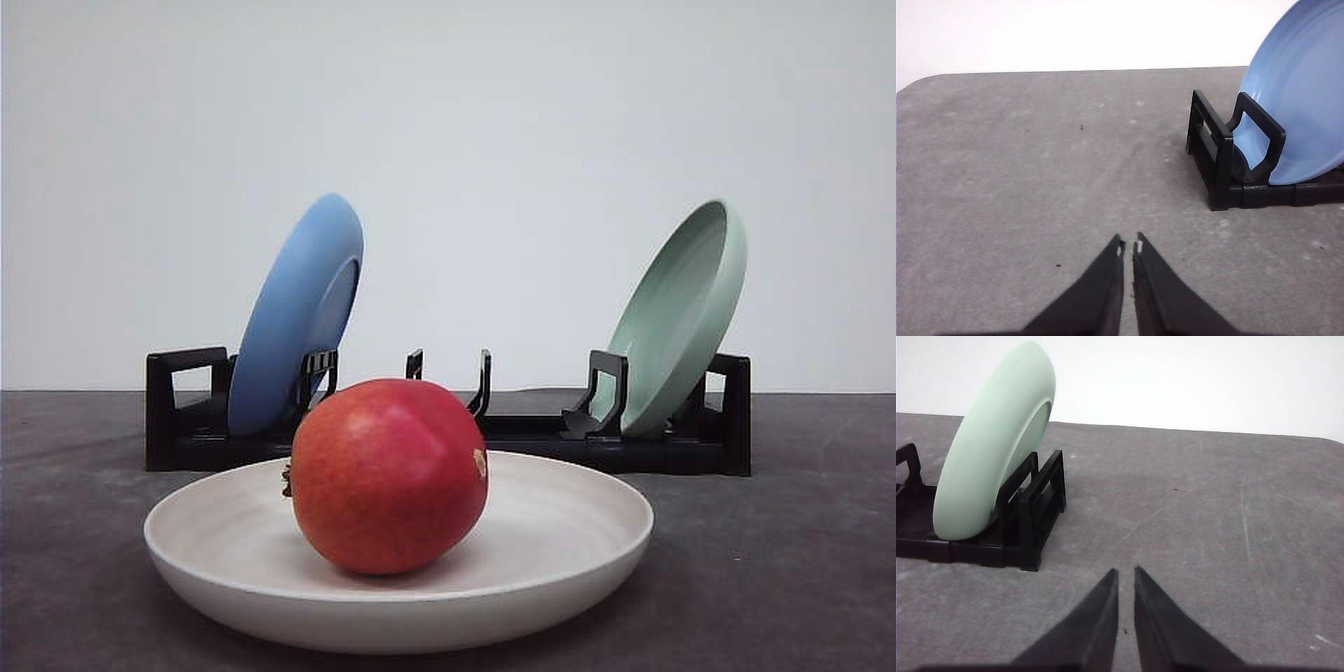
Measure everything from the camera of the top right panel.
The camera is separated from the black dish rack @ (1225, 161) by 28.4cm.
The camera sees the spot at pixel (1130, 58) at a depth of 70.4cm.
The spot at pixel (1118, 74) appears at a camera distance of 68.0cm.
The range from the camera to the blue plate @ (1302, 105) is 33.3cm.
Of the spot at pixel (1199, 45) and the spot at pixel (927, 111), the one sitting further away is the spot at pixel (1199, 45).
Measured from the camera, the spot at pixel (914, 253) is 26.8cm away.
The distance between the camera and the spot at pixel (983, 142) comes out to 42.9cm.
